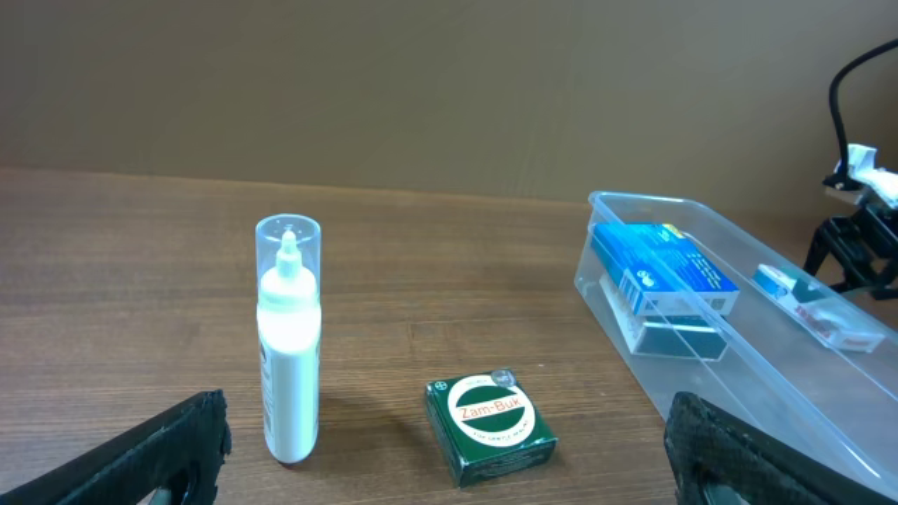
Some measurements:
Q: Getting the green Zam-Buk box seen at (497,441) to the white calamine lotion bottle means moving it which way on screen, right or left?
[A] right [B] left
A: B
Q: Please state whether the green Zam-Buk box seen at (497,441) is down or up from the white calamine lotion bottle in the image frame.
[A] down [B] up
A: A
Q: Check this for me: is the white calamine lotion bottle narrower than 10 mm?
[A] No [B] Yes
A: A
Q: Is the green Zam-Buk box seen at (497,441) too wide to fit in the gripper, which opens to 91 mm?
[A] Yes [B] No
A: B
